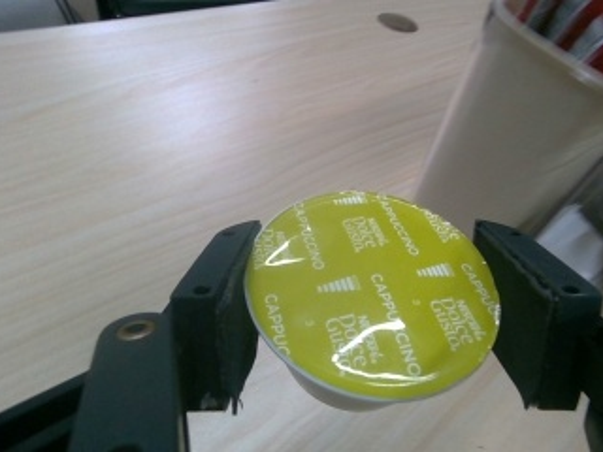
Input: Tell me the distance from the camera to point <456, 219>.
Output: approx. 21.3 cm
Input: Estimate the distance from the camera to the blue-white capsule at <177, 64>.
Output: not in frame
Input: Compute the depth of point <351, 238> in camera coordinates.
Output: approx. 9.2 cm
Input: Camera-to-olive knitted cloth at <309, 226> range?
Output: no olive knitted cloth in view
